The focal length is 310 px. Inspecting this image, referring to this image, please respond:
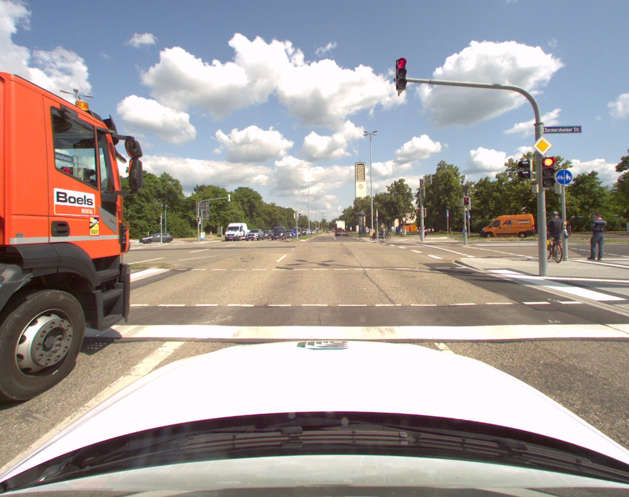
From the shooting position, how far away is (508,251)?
15.4 meters

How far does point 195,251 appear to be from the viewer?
1973 centimetres

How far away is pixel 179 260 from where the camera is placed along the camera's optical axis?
1429 cm

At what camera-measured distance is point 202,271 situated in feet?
33.9

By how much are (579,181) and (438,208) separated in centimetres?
1966

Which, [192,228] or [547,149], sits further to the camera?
[192,228]

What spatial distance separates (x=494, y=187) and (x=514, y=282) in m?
47.5

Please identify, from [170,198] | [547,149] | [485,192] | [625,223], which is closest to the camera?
[547,149]

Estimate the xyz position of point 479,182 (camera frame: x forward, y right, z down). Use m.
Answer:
(56.84, 30.93, -12.30)

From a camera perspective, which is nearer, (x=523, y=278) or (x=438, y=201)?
(x=523, y=278)

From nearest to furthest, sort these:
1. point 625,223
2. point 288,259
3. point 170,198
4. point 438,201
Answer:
point 288,259
point 625,223
point 438,201
point 170,198

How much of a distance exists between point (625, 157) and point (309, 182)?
42711mm

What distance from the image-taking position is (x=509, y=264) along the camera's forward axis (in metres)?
10.7

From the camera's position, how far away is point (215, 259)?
14192 millimetres

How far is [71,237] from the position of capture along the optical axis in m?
3.24

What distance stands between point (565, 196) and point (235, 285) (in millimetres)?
37745

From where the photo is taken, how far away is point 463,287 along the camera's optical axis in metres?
7.34

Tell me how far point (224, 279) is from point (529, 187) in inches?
1416

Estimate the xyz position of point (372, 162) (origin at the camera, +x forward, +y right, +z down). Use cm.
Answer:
(4051, 771, -1135)

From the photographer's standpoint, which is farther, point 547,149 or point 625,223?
point 625,223

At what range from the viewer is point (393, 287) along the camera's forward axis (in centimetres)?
745

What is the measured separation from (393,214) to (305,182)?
56.7 feet

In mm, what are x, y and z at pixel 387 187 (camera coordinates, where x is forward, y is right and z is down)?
(53570, 12884, -10631)
